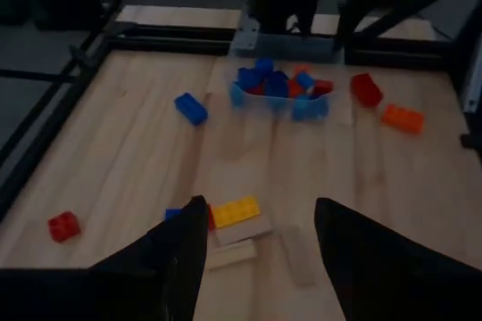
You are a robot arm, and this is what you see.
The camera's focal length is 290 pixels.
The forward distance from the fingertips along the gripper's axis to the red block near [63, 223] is 25.4 centimetres.
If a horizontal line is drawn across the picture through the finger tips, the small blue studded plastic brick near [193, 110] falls above it.
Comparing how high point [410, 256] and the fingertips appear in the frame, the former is lower.
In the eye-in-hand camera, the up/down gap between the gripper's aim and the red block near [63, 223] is 16.3 centimetres down.
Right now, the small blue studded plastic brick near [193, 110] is 43.5 centimetres from the gripper tips.
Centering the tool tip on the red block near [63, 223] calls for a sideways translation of 25.9 centimetres to the left.
